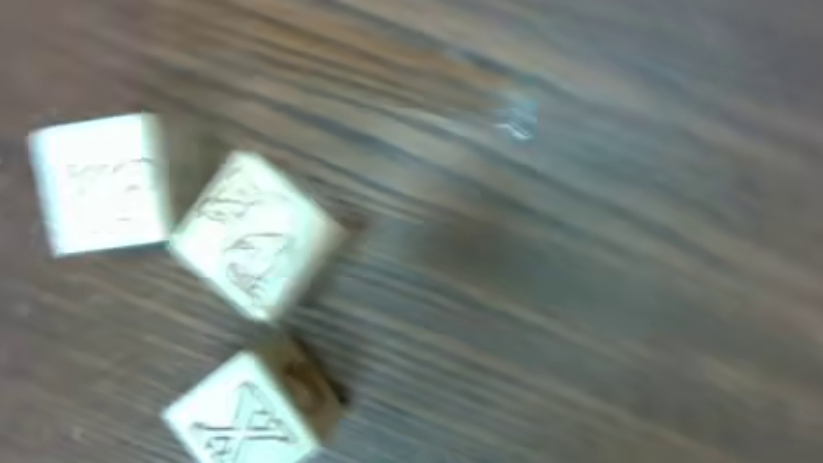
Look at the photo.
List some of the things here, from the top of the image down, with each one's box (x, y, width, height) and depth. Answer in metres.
white wooden cube: [28, 113, 145, 143], 0.136 m
white wooden cube: [170, 152, 176, 170], 0.134 m

